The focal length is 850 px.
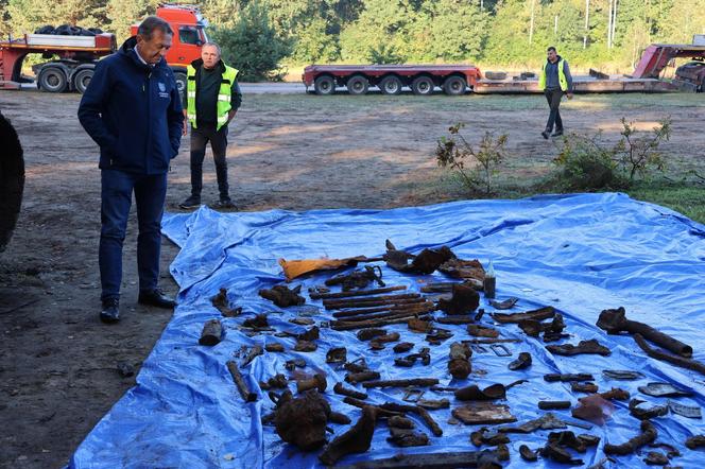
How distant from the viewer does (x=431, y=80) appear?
1119 inches

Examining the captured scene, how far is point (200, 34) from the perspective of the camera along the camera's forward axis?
84.8ft

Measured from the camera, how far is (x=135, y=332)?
6.01 metres

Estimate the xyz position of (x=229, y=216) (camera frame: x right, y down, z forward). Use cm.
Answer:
(-134, -19, 930)

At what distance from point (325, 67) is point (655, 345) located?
77.4ft

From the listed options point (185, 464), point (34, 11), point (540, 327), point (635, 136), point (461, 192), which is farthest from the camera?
point (34, 11)

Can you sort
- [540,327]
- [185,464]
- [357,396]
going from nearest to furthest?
1. [185,464]
2. [357,396]
3. [540,327]

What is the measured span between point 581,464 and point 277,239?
4.95 meters

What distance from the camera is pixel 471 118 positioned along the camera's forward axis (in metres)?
21.1

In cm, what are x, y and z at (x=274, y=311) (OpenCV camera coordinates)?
(-59, 58, 637)

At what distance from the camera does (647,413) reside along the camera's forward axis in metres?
4.52

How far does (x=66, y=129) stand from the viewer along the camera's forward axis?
17984 millimetres

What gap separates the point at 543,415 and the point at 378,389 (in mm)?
951

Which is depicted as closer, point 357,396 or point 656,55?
point 357,396

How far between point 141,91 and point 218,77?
3765mm

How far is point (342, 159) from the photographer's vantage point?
47.2ft

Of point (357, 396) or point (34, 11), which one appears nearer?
point (357, 396)

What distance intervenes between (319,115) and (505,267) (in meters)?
14.7

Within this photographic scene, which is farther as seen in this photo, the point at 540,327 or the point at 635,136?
the point at 635,136

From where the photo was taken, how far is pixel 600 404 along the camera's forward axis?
461cm

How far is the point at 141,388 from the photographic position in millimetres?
4879

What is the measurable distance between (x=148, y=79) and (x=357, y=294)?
227 cm

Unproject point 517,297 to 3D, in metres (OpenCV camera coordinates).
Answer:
(1.30, 0.50, 6.70)
